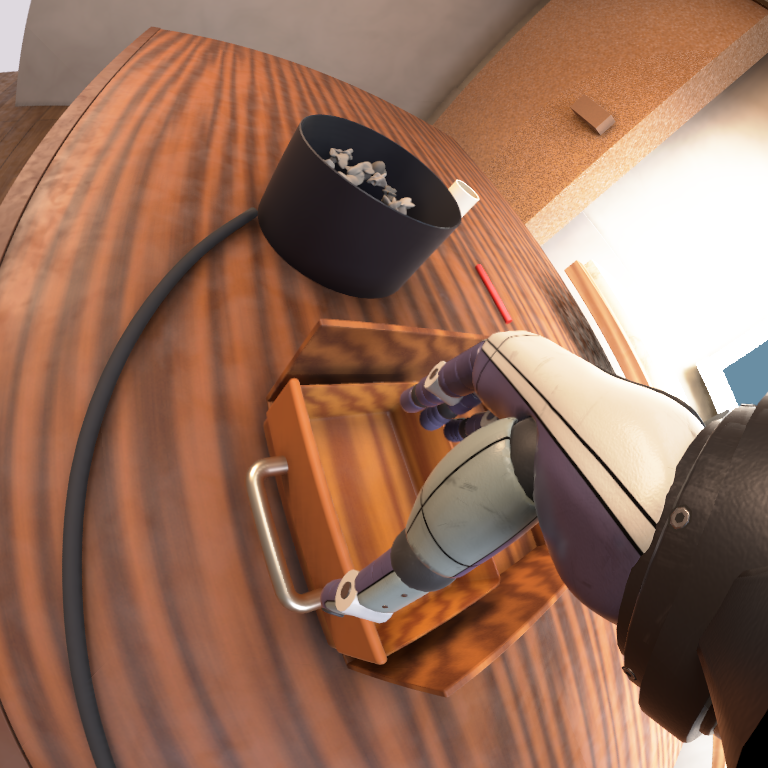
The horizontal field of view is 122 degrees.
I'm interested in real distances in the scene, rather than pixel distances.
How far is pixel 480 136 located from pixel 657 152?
0.925 meters

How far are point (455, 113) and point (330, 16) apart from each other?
39.04 inches

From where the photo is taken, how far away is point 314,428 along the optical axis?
337 millimetres

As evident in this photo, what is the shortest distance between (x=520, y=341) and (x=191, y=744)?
333mm

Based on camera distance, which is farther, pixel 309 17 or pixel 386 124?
pixel 309 17

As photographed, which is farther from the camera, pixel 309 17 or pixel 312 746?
pixel 309 17

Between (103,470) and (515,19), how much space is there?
3081 mm

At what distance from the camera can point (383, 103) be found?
4.030 feet

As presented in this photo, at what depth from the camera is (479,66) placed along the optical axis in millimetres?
1817

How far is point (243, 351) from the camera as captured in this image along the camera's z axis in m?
0.338

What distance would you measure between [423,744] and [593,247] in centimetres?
186.4

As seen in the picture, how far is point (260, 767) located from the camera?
0.502 ft

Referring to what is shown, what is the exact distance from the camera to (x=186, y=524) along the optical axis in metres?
0.235

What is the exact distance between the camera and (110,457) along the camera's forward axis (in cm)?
22.1

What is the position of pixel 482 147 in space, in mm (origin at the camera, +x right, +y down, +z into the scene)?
(511, -1228, 1552)

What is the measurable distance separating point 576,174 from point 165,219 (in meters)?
1.530

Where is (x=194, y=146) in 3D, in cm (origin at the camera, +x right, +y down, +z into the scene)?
(-30.8, -38.6, 44.2)

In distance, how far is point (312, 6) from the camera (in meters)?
1.218

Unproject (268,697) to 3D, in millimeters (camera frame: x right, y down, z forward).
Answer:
(-89, 242, 195)

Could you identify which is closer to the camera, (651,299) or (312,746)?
(312,746)

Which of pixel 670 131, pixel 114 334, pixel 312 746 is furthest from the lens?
pixel 670 131

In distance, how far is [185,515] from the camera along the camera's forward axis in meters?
0.238

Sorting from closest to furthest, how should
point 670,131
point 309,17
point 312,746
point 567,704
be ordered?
point 312,746
point 567,704
point 670,131
point 309,17
